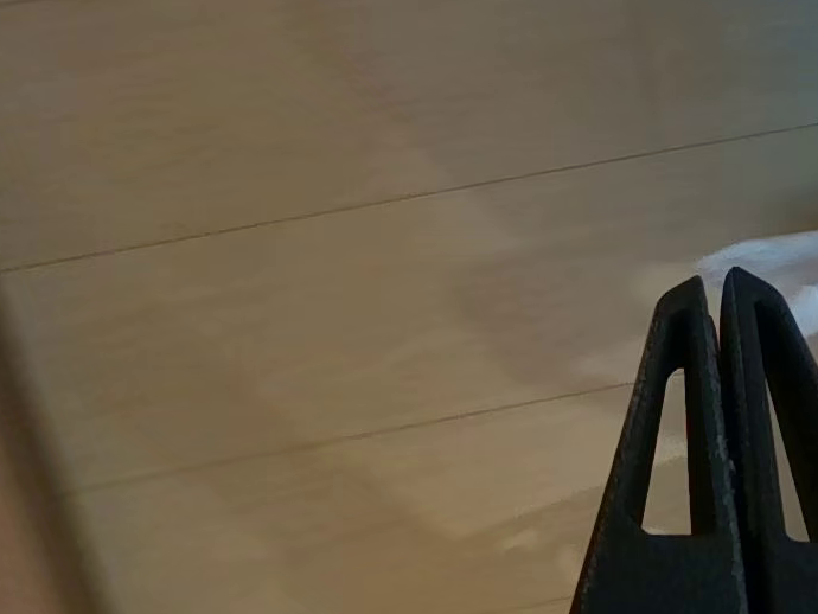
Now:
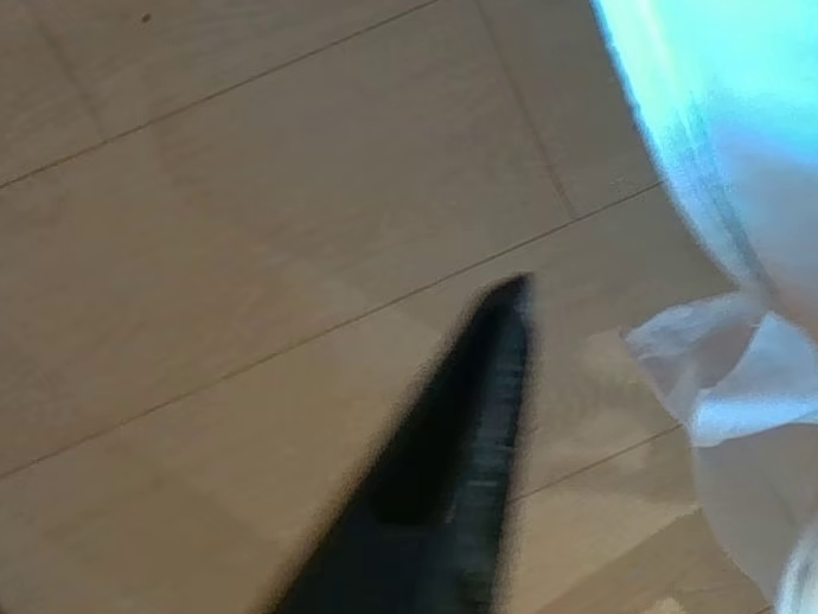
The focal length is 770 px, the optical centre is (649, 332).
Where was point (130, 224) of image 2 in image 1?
[246, 51]
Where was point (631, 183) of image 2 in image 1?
[718, 129]
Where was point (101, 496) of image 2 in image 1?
[156, 301]
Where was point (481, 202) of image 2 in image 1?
[576, 112]
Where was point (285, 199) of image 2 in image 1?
[395, 64]
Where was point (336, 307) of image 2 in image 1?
[417, 177]
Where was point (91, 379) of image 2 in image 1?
[174, 189]
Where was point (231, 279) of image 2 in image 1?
[327, 126]
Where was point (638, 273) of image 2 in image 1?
[703, 215]
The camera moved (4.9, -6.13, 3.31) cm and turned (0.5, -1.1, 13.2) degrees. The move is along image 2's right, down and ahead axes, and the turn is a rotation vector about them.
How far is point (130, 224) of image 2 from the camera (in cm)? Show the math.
In image 1: (246, 51)
Lens distortion: small
With the camera's turn undone = (246, 51) rotated by (-0.5, 1.1, -13.2) degrees = (214, 158)
Parallax in x = 214 - 130 = 84 px
Pixels from centre = 214 - 649 = -435 px
Depth = (focal length * move right - pixels from centre * move ahead) / parallax = (770 * 4.9 - (-435) * 3.31) / 84 = (3773 - (-1439.85)) / 84 = 5212.85 / 84 = 62.1 cm
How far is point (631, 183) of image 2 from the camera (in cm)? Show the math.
In image 1: (718, 129)
Lens distortion: small
With the camera's turn undone = (718, 129) rotated by (-0.5, 1.1, -13.2) degrees = (685, 124)
Parallax in y = 124 - 183 = -59 px
Pixels from centre = 124 - 332 = -208 px
Depth = (focal length * move down - pixels from centre * move ahead) / parallax = (770 * (-6.13) - (-208) * 3.31) / (-59) = (-4720.1 - (-688.48)) / (-59) = -4031.62 / (-59) = 68.3 cm
